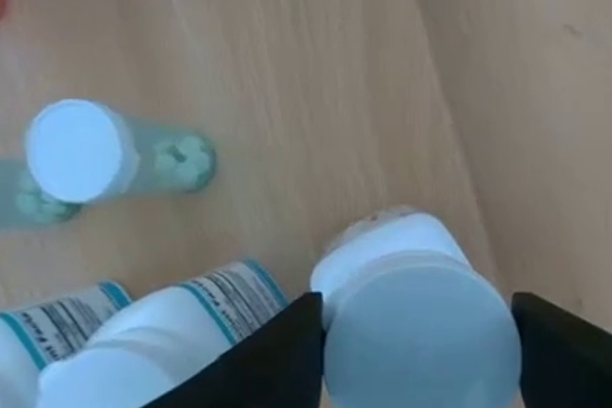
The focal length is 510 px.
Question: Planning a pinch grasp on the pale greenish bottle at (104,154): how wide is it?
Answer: 0.02 m

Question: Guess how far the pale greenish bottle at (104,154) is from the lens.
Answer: 0.13 m

